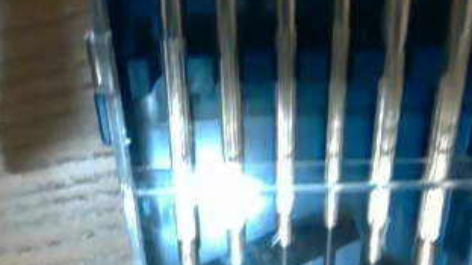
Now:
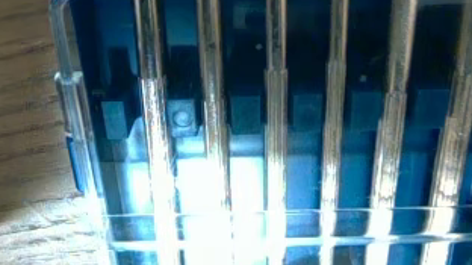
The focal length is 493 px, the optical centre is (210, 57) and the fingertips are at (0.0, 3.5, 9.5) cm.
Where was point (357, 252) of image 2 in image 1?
[360, 204]
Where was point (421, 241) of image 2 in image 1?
[419, 188]
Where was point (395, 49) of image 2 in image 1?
[394, 8]
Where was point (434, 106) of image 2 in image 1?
[430, 66]
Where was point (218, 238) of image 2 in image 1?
[230, 190]
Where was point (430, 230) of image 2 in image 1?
[427, 179]
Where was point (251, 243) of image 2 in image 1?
[261, 194]
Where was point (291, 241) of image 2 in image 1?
[298, 187]
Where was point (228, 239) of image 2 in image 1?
[239, 191]
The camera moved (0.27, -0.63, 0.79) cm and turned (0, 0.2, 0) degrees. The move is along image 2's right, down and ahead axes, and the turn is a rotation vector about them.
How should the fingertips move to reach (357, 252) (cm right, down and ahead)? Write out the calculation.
In image 1: (360, 204)
Lens distortion: small
With the camera's turn undone = (360, 204) rotated by (0, -0.2, 0) degrees = (358, 204)
Parallax in y = 204 - 252 = -48 px
Pixels from centre = 204 - 57 = 147 px
Depth = (focal length * move down - pixels from centre * move ahead) / parallax = (493 * (-0.63) - 147 * 0.79) / (-48) = (-310.59 - 116.13) / (-48) = -426.72 / (-48) = 8.9 cm
Right of the camera = (x - centre x) * depth / focal length = (357 - 210) * 8.9 / 493 = 2.7 cm
Down from the camera = (y - centre y) * depth / focal length = (252 - 57) * 8.9 / 493 = 3.5 cm
From the fingertips = (right, down, depth) - fingertips = (2.7, 3.5, 8.9) - (0.0, 3.5, 9.5) = (2.7, 0.0, -0.6) cm
Would the fingertips close on that exact spot? maybe
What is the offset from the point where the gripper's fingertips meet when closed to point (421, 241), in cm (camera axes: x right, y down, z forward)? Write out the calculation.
In image 1: (419, 188)
Lens distortion: small
With the camera's turn undone = (419, 188) rotated by (0, -0.2, 0) degrees = (417, 188)
Parallax in y = 188 - 241 = -53 px
Pixels from centre = 188 - 57 = 131 px
Depth = (focal length * move down - pixels from centre * move ahead) / parallax = (493 * (-0.63) - 131 * 0.79) / (-53) = (-310.59 - 103.49) / (-53) = -414.08 / (-53) = 7.8 cm
Right of the camera = (x - centre x) * depth / focal length = (421 - 210) * 7.8 / 493 = 3.3 cm
Down from the camera = (y - centre y) * depth / focal length = (241 - 57) * 7.8 / 493 = 2.9 cm
From the fingertips = (right, down, depth) - fingertips = (3.3, 2.9, 7.8) - (0.0, 3.5, 9.5) = (3.3, -0.6, -1.7) cm
Would the fingertips close on that exact spot? maybe
